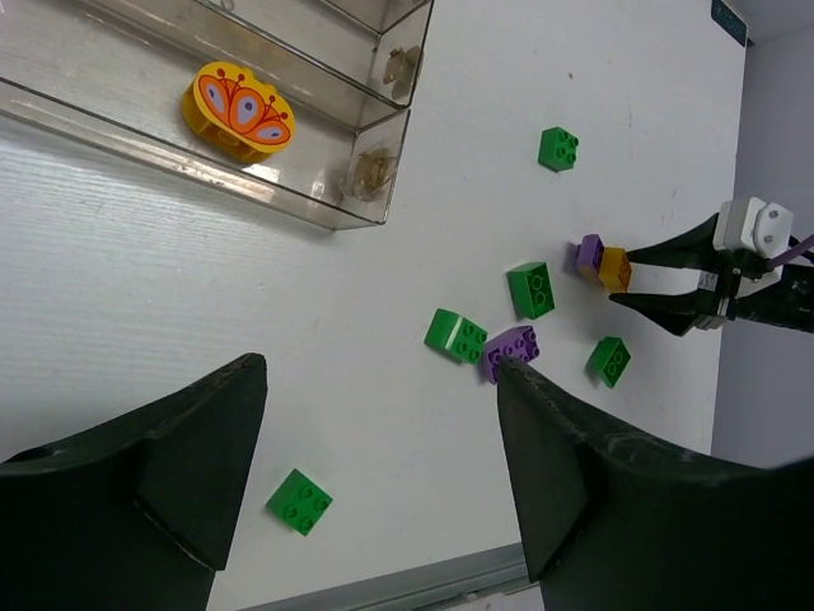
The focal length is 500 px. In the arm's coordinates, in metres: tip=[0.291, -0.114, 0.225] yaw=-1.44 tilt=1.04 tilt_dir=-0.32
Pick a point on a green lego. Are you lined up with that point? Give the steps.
Green lego: pixel (298, 502)
Spot straight below the gripper: (196, 336)
Gap right in the image ≈ 0.064 m
Gap up in the image ≈ -0.117 m
Image right, in the arm's axes = (cos(yaw), sin(yaw)) = (cos(-1.44), sin(-1.44)) = (0.130, -0.991)
Image up, in the arm's axes = (-sin(yaw), cos(yaw)) = (0.991, 0.130)
Move = gap right × image right + gap up × image up = 0.064 × (0.130, -0.991) + (-0.117) × (0.991, 0.130) = (-0.108, -0.079) m
New position = tip + move = (0.291, -0.114) + (-0.108, -0.079) = (0.183, -0.193) m
Length of the move = √((-0.108)² + (-0.079)²) = 0.134 m
Lined up (within 0.02 m)? 0.134 ≥ 0.02, so no
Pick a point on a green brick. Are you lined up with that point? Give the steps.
Green brick: pixel (529, 283)
Spot straight below the gripper: (196, 336)
Gap right in the image ≈ 0.289 m
Gap up in the image ≈ 0.042 m
Image right, in the arm's axes = (cos(yaw), sin(yaw)) = (cos(-1.44), sin(-1.44)) = (0.130, -0.991)
Image up, in the arm's axes = (-sin(yaw), cos(yaw)) = (0.991, 0.130)
Move = gap right × image right + gap up × image up = 0.289 × (0.130, -0.991) + 0.042 × (0.991, 0.130) = (0.079, -0.281) m
New position = tip + move = (0.291, -0.114) + (0.079, -0.281) = (0.370, -0.395) m
Length of the move = √(0.079² + (-0.281)²) = 0.292 m
Lined up (within 0.02 m)? 0.292 ≥ 0.02, so no
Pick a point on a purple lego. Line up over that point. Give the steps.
Purple lego: pixel (515, 343)
Spot straight below the gripper: (196, 336)
Gap right in the image ≈ 0.275 m
Gap up in the image ≈ -0.014 m
Image right, in the arm's axes = (cos(yaw), sin(yaw)) = (cos(-1.44), sin(-1.44)) = (0.130, -0.991)
Image up, in the arm's axes = (-sin(yaw), cos(yaw)) = (0.991, 0.130)
Move = gap right × image right + gap up × image up = 0.275 × (0.130, -0.991) + (-0.014) × (0.991, 0.130) = (0.022, -0.274) m
New position = tip + move = (0.291, -0.114) + (0.022, -0.274) = (0.313, -0.388) m
Length of the move = √(0.022² + (-0.274)²) = 0.275 m
Lined up before moving (within 0.02 m)? 0.275 ≥ 0.02, so no
